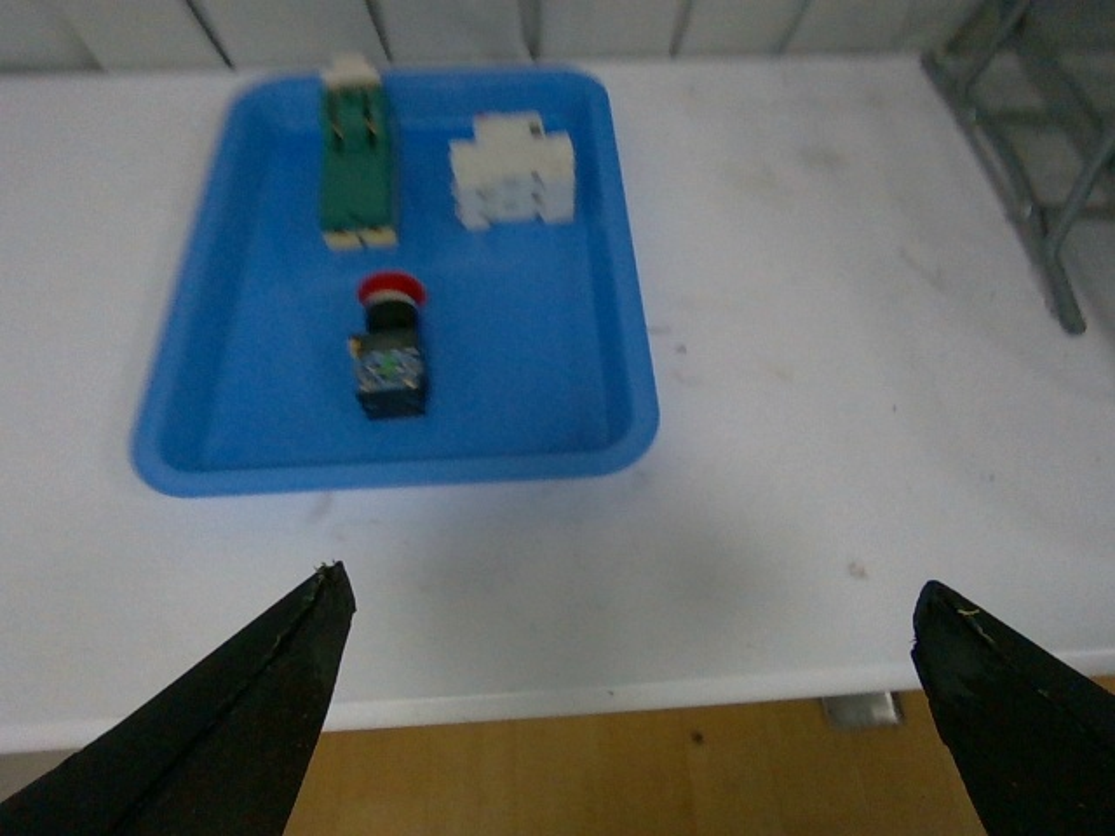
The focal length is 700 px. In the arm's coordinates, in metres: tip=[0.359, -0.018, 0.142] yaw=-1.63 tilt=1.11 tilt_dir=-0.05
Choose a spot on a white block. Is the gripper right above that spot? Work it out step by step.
White block: at (513, 171)
Where the gripper would land: (568, 779)
Gap right in the image: about -0.037 m
Gap up in the image: about 0.316 m
Image right, in the arm's axes = (cos(yaw), sin(yaw)) = (cos(-1.63), sin(-1.63)) = (-0.059, -0.998)
Image up, in the arm's axes = (-sin(yaw), cos(yaw)) = (0.998, -0.059)
Move = gap right * image right + gap up * image up = -0.037 * (-0.059, -0.998) + 0.316 * (0.998, -0.059) = (0.318, 0.018) m
Target = tip + move = (0.359, -0.018) + (0.318, 0.018) = (0.677, 0.000) m
Length of the move = sqrt(0.318^2 + 0.018^2) = 0.319 m
Lined up (within 0.02 m)? 0.319 >= 0.02, so no
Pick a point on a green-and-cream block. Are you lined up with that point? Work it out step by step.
Green-and-cream block: at (356, 159)
Where the gripper would land: (568, 779)
Gap right in the image: about -0.134 m
Gap up in the image: about 0.333 m
Image right, in the arm's axes = (cos(yaw), sin(yaw)) = (cos(-1.63), sin(-1.63)) = (-0.059, -0.998)
Image up, in the arm's axes = (-sin(yaw), cos(yaw)) = (0.998, -0.059)
Move = gap right * image right + gap up * image up = -0.134 * (-0.059, -0.998) + 0.333 * (0.998, -0.059) = (0.340, 0.114) m
Target = tip + move = (0.359, -0.018) + (0.340, 0.114) = (0.699, 0.096) m
Length of the move = sqrt(0.340^2 + 0.114^2) = 0.359 m
Lined up (within 0.02 m)? 0.359 >= 0.02, so no
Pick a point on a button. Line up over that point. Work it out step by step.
Button: at (391, 349)
Where the gripper would land: (568, 779)
Gap right in the image: about -0.091 m
Gap up in the image: about 0.187 m
Image right, in the arm's axes = (cos(yaw), sin(yaw)) = (cos(-1.63), sin(-1.63)) = (-0.059, -0.998)
Image up, in the arm's axes = (-sin(yaw), cos(yaw)) = (0.998, -0.059)
Move = gap right * image right + gap up * image up = -0.091 * (-0.059, -0.998) + 0.187 * (0.998, -0.059) = (0.192, 0.080) m
Target = tip + move = (0.359, -0.018) + (0.192, 0.080) = (0.551, 0.062) m
Length of the move = sqrt(0.192^2 + 0.080^2) = 0.208 m
Lined up before moving (within 0.02 m)? 0.208 >= 0.02, so no
